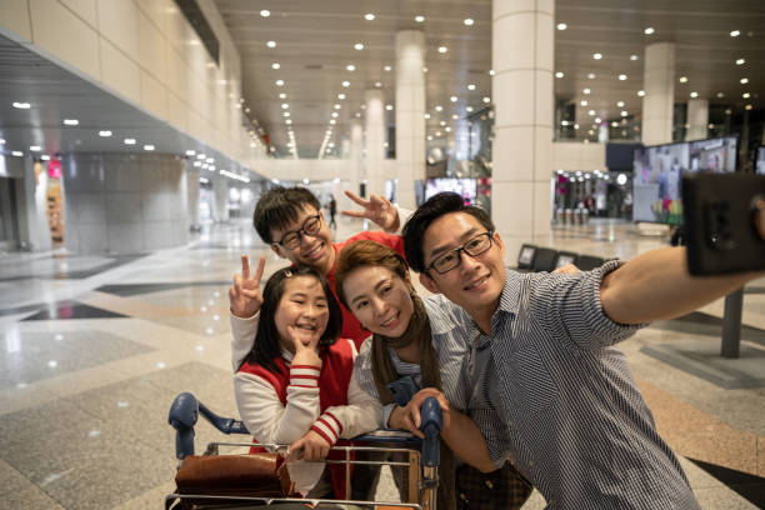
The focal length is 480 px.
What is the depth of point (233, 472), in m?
1.372
